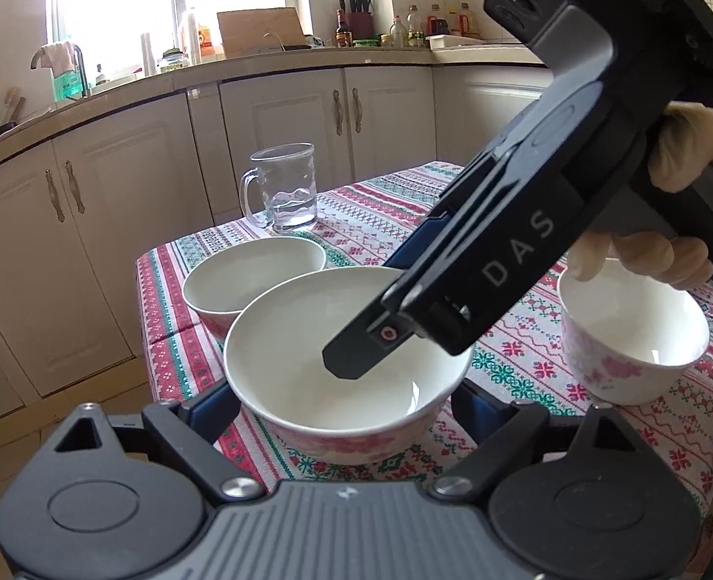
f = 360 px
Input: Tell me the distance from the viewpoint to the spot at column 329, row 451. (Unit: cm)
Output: 11.5 cm.
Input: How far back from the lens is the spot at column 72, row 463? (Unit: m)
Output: 0.052 m.
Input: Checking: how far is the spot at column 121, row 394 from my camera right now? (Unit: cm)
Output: 94.0 cm.
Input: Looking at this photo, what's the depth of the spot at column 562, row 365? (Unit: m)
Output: 0.211 m.
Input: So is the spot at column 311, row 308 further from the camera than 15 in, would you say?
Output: No.
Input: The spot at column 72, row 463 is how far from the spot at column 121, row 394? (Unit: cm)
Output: 116.0 cm.
